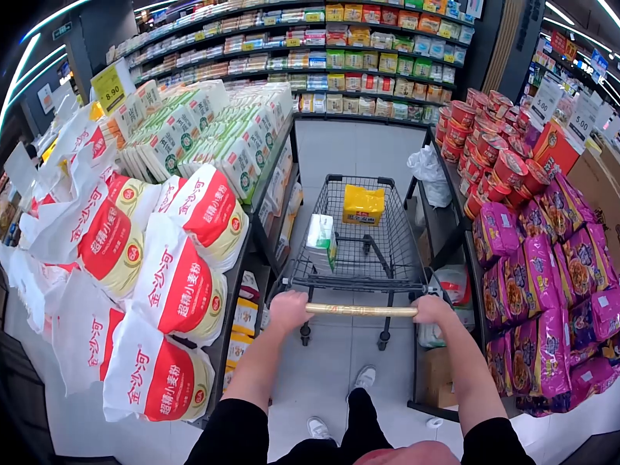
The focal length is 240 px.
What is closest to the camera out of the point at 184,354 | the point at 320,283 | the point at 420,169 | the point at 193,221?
the point at 184,354

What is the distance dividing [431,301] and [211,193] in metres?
0.694

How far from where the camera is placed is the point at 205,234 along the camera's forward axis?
63.8cm

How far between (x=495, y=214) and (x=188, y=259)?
3.243 feet

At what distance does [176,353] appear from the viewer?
1.485 feet

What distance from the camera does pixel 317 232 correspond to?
91.6cm

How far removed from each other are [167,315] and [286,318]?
29.3cm

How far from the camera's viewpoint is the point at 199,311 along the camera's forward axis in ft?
1.751

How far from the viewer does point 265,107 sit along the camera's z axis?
3.150 ft

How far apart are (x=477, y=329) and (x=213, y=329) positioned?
34.05 inches

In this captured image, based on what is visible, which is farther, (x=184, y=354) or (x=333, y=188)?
(x=333, y=188)

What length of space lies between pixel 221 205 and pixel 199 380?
1.656 feet

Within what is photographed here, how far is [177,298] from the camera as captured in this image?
49.9cm

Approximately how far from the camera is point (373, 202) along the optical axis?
3.854 feet

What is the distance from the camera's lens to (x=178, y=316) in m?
0.480

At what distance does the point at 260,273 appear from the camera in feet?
3.875

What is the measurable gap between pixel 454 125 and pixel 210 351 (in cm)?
132.7

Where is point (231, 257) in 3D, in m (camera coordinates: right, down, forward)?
(-0.266, 0.082, 0.767)

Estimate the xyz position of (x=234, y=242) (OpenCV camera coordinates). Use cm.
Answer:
(-24.7, 3.1, 74.8)

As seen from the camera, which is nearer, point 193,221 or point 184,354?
point 184,354

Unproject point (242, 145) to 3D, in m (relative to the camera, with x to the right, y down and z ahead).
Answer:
(-0.255, -0.322, 0.821)

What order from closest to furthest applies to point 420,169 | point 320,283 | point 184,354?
point 184,354 < point 320,283 < point 420,169

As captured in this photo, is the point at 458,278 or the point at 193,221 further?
the point at 458,278
